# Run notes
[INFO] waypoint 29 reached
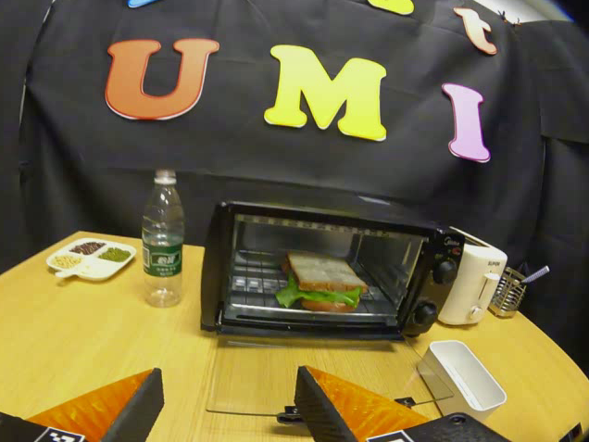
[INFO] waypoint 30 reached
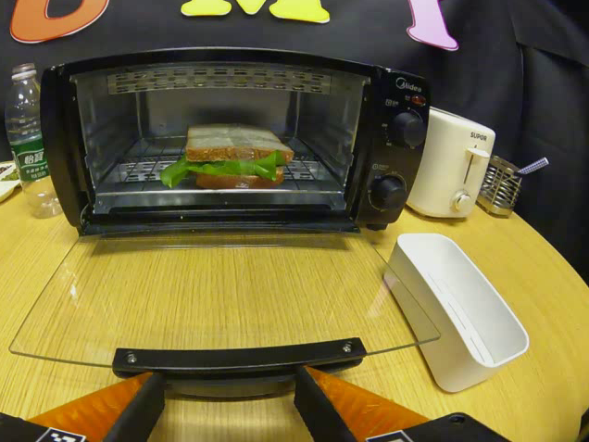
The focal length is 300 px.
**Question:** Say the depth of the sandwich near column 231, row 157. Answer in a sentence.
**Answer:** It's about 24.7 cm away.

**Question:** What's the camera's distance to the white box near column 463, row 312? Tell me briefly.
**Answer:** Roughly 21.3 cm from the viewpoint.

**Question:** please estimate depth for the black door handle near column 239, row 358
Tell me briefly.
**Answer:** Around 12.4 cm.

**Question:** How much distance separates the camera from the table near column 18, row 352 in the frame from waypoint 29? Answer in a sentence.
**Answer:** I'd say 18.7 cm.

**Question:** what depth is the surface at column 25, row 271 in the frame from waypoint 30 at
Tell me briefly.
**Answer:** Approximately 17.6 cm.

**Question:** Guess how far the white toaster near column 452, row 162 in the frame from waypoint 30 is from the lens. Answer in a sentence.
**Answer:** The depth is 32.6 cm.

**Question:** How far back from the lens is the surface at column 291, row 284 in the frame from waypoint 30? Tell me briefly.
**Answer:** Depth: 22.5 cm.

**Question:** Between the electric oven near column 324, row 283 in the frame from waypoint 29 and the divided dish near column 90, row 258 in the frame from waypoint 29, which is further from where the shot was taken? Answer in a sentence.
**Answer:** The divided dish is further away.

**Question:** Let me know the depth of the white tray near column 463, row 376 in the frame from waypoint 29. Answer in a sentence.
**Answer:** Its depth is about 28.7 cm.

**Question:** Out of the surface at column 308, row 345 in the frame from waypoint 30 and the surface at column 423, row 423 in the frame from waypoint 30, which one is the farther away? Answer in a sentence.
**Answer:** The surface at column 308, row 345 in the frame from waypoint 30 is further away.

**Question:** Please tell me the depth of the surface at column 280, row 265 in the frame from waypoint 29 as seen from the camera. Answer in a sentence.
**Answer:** The depth is 45.5 cm.

